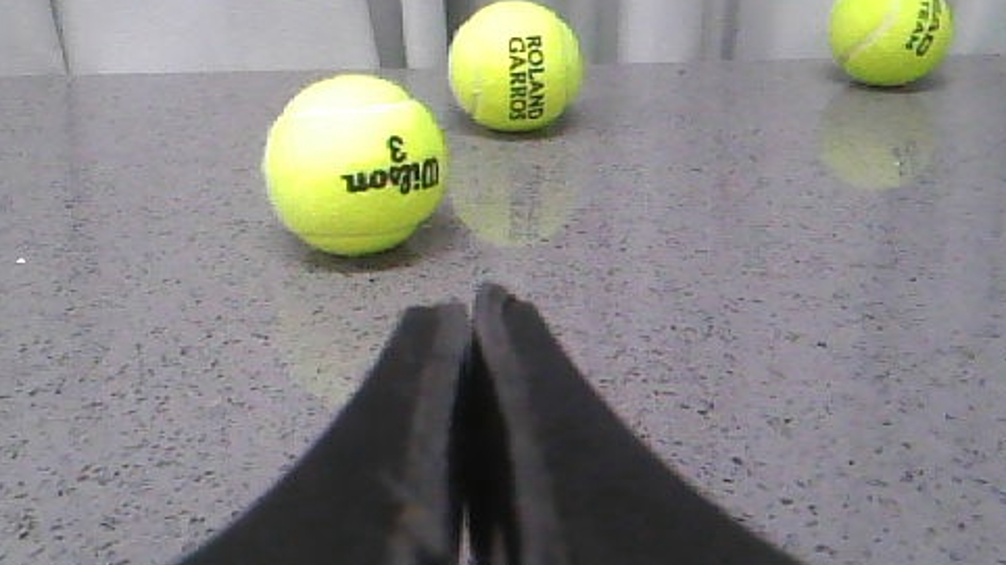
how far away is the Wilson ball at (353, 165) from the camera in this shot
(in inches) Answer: Around 14.2 inches.
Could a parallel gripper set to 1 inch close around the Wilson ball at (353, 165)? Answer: Nope.
